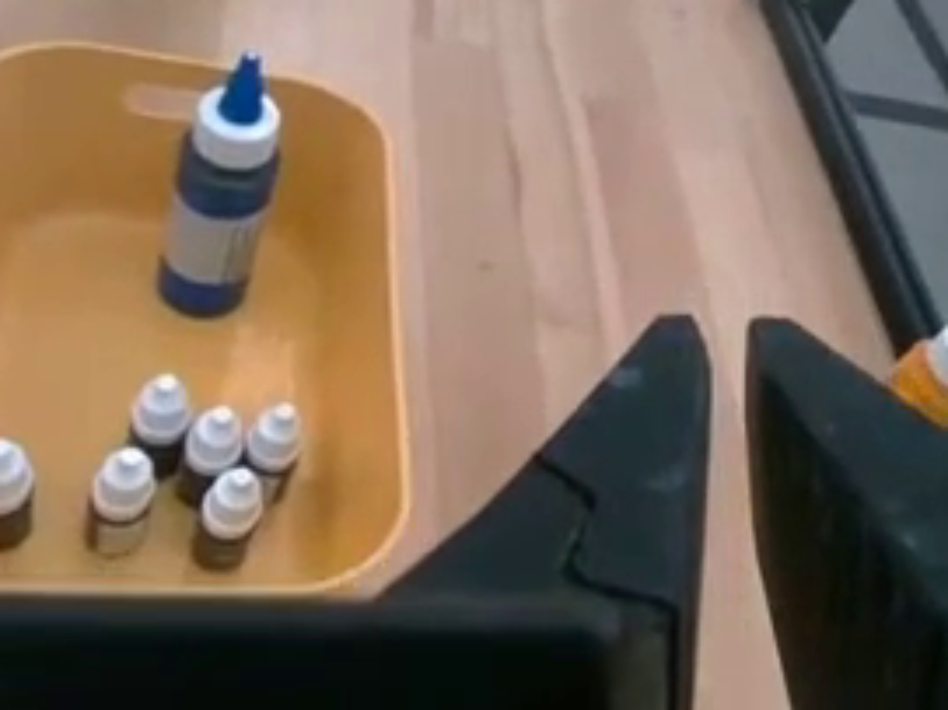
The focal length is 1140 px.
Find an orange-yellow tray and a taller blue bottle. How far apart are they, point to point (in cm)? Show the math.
Orange-yellow tray: at (50, 337), depth ≈ 40.7 cm
Taller blue bottle: at (229, 159), depth ≈ 38.5 cm
Gap in the image plane ≈ 9.6 cm
Depth gap = 40.7 − 38.5 = 2.2 cm
Straight-line distance = √(gap in the image plane² + depth gap²) = √(9.6² + 2.2²) = 9.8 cm
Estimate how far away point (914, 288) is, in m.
0.59
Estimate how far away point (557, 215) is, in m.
0.55
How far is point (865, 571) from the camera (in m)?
0.07
